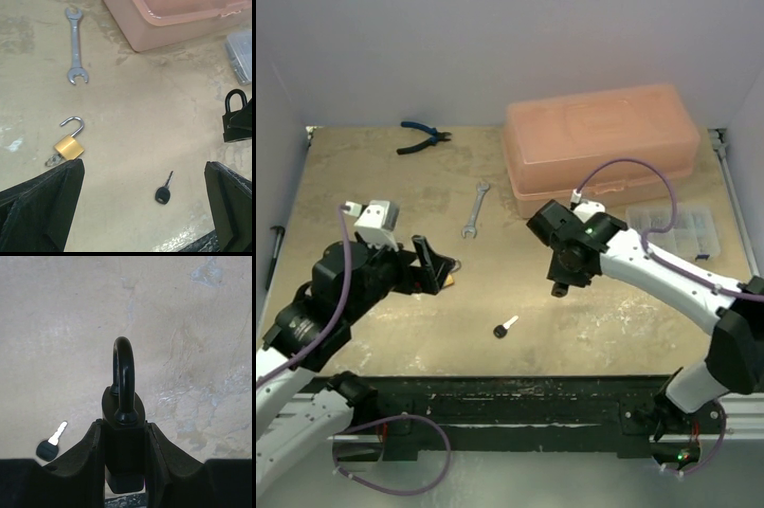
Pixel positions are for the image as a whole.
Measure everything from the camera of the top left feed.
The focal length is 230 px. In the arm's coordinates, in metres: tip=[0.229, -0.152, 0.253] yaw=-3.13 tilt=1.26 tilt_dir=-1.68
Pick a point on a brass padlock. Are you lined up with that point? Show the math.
Brass padlock: pixel (69, 147)
Spot straight below the gripper: (94, 198)
Error right in the image ~ -0.049 m
Error up in the image ~ 0.074 m
Image right, in the arm's axes = (cos(yaw), sin(yaw)) = (cos(-3.13), sin(-3.13)) = (-1.000, -0.012)
Image up, in the arm's axes = (-sin(yaw), cos(yaw)) = (0.012, -1.000)
Move = error right * image right + error up * image up = -0.049 * (-1.000, -0.012) + 0.074 * (0.012, -1.000) = (0.050, -0.073) m
Goal = tip + move = (0.229, -0.152) + (0.050, -0.073) = (0.279, -0.225) m
Distance to move = sqrt(0.050**2 + (-0.073)**2) = 0.088 m
Lined up (within 0.02 m)? 0.088 >= 0.02, so no
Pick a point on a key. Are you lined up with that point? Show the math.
Key: pixel (163, 191)
Spot straight below the gripper: (94, 198)
Error right in the image ~ 0.116 m
Error up in the image ~ 0.015 m
Image right, in the arm's axes = (cos(yaw), sin(yaw)) = (cos(-3.13), sin(-3.13)) = (-1.000, -0.012)
Image up, in the arm's axes = (-sin(yaw), cos(yaw)) = (0.012, -1.000)
Move = error right * image right + error up * image up = 0.116 * (-1.000, -0.012) + 0.015 * (0.012, -1.000) = (-0.116, -0.016) m
Goal = tip + move = (0.229, -0.152) + (-0.116, -0.016) = (0.113, -0.168) m
Distance to move = sqrt((-0.116)**2 + (-0.016)**2) = 0.117 m
Lined up (within 0.02 m)? 0.117 >= 0.02, so no
